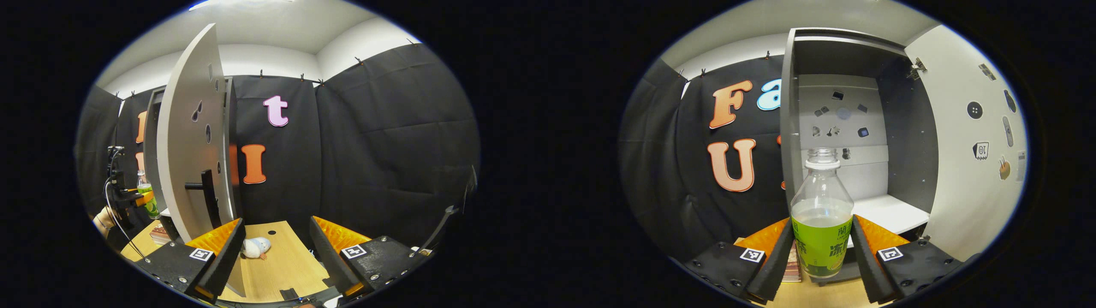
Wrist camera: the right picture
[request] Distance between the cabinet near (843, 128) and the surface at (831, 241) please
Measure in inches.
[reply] They're about 19.3in apart.
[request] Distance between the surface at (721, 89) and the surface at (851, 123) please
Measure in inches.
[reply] They're about 33.3in apart.
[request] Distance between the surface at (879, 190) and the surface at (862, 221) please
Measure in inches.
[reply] They're about 19.1in apart.
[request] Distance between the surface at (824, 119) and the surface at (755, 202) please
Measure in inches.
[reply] They're about 24.1in apart.
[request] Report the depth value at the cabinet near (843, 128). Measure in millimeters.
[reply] Depth: 537mm.
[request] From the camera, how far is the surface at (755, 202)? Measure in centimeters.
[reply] It's roughly 66.1cm from the lens.
